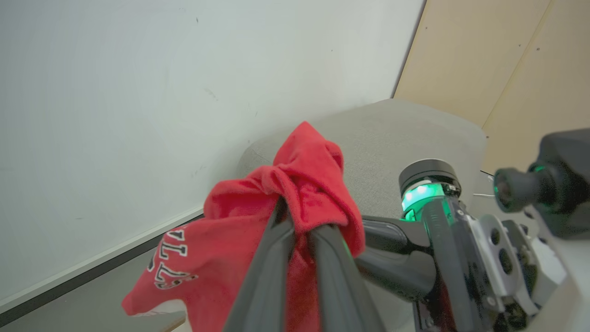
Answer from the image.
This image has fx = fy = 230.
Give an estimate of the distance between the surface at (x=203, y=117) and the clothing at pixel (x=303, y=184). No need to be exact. 0.60 m
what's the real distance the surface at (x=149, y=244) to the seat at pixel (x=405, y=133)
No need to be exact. 0.88 m
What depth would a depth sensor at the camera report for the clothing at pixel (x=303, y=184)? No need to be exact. 0.10 m
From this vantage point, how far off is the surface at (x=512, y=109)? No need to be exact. 1.10 m
